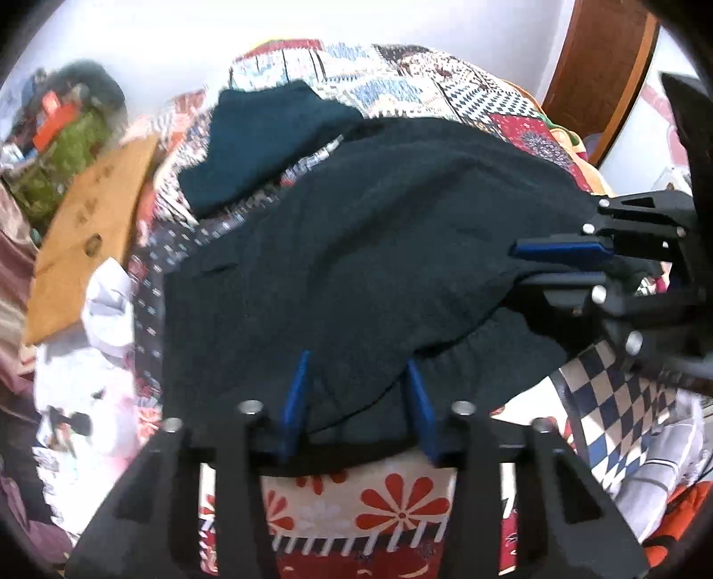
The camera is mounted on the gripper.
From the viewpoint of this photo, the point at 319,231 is 16.3 centimeters away.
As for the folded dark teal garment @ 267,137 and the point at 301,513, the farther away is the folded dark teal garment @ 267,137.
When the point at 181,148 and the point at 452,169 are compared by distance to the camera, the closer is the point at 452,169.
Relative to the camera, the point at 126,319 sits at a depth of 27.3 centimeters.
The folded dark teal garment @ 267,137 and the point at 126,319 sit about 31.9 centimeters from each other.
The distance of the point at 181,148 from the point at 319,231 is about 43.7 centimeters.
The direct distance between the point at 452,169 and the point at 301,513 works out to 21.7 centimeters.
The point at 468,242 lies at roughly 14.1 centimeters from the camera.
